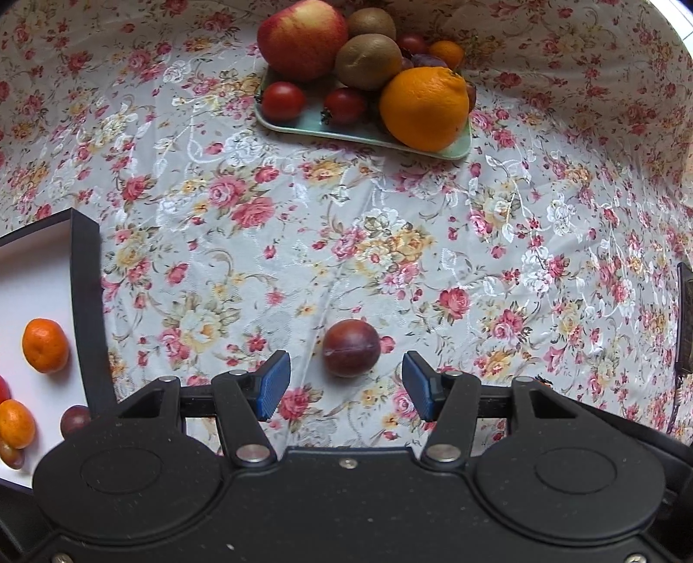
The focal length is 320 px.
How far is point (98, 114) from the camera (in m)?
0.215
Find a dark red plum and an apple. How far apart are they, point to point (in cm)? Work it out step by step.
Dark red plum: pixel (351, 353), depth: about 18.6 cm
Apple: pixel (301, 38), depth: about 18.5 cm
Difference in the image plane: about 22.3 cm
Depth difference = 18.6 - 18.5 = 0.1 cm
Total distance = sqrt(difference in the image plane^2 + depth difference^2) = sqrt(22.3^2 + 0.1^2) = 22.3 cm
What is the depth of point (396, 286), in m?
0.225
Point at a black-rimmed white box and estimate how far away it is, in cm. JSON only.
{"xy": [84, 277], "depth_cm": 16.5}
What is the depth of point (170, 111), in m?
0.225
